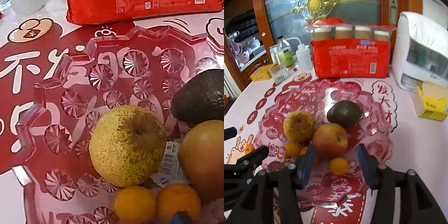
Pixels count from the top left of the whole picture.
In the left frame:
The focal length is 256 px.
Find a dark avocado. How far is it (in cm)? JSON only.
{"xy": [209, 95], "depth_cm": 20.9}
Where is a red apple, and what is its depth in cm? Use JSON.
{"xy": [210, 161], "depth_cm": 18.3}
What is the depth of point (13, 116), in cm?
30.2
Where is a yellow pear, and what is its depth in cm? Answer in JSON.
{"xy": [126, 145], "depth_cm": 19.0}
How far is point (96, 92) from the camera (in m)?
0.256
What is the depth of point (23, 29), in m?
0.390
